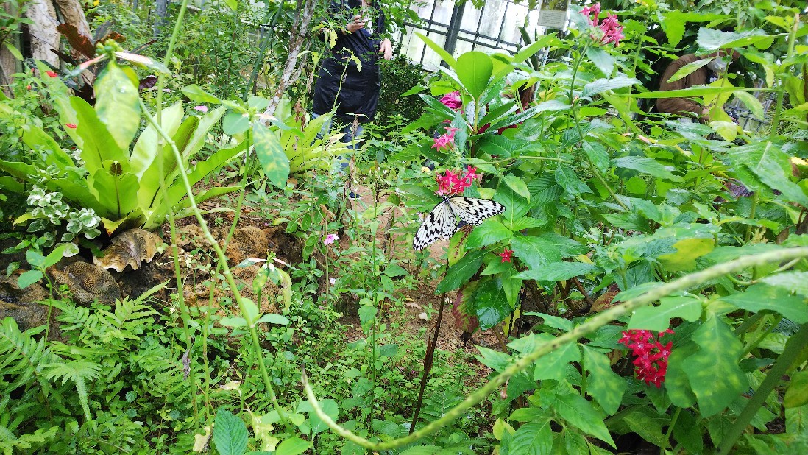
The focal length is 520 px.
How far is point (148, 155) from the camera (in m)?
1.267
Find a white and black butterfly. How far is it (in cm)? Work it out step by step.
Pixel: (450, 216)
Edge pixels: (412, 240), (497, 202)
Size in pixels = √((497 − 412)² + (240 − 202)²) = 93 px
True size ≈ 12.4 cm
Depth = focal length × true size ÷ size in pixels = 520 × 12.4 ÷ 93 = 69.3 cm
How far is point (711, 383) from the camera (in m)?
0.444
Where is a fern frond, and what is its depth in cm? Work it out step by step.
Pixel: (76, 378)
Edge pixels: (62, 362), (91, 419)
Size in pixels = √((91 − 62)² + (419 − 362)²) = 64 px
True size ≈ 9.2 cm
Depth = focal length × true size ÷ size in pixels = 520 × 9.2 ÷ 64 = 74.8 cm
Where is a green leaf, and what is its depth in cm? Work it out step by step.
Pixel: (715, 367)
Edge pixels: (715, 315), (715, 414)
Size in pixels = 414 − 315 = 99 px
True size ≈ 8.4 cm
Depth = focal length × true size ÷ size in pixels = 520 × 8.4 ÷ 99 = 44.1 cm
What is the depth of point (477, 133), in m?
0.740
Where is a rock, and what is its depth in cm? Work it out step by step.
Pixel: (87, 283)
Edge pixels: (48, 269), (121, 295)
Size in pixels = √((121 − 48)² + (295 − 269)²) = 77 px
True size ≈ 15.0 cm
Depth = focal length × true size ÷ size in pixels = 520 × 15.0 ÷ 77 = 101.3 cm
